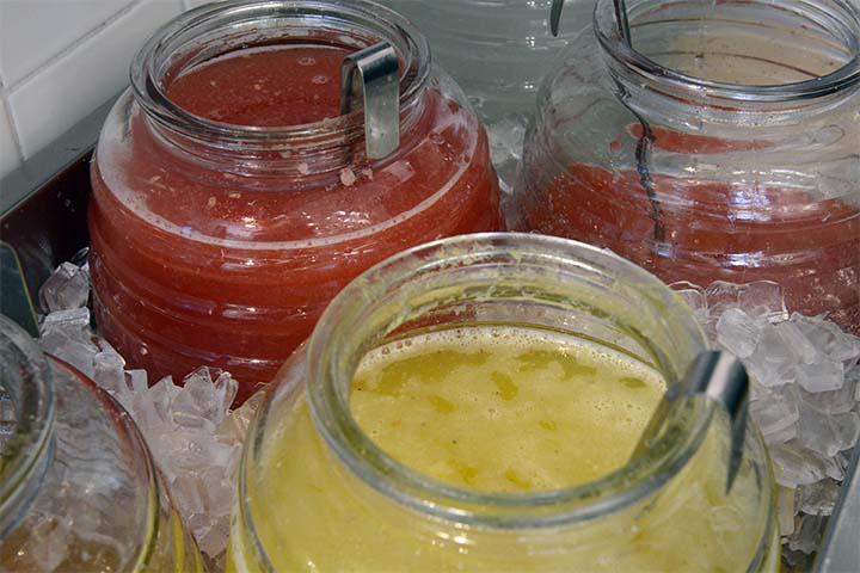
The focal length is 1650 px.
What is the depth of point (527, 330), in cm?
87.4
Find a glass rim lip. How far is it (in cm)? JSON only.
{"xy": [465, 498], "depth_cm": 68.8}
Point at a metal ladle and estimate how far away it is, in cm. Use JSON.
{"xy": [717, 393], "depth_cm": 70.8}
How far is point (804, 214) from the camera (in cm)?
102.3
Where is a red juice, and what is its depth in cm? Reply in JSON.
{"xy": [265, 221], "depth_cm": 97.2}
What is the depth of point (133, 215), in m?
1.004
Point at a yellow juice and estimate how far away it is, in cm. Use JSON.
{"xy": [505, 407], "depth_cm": 82.5}
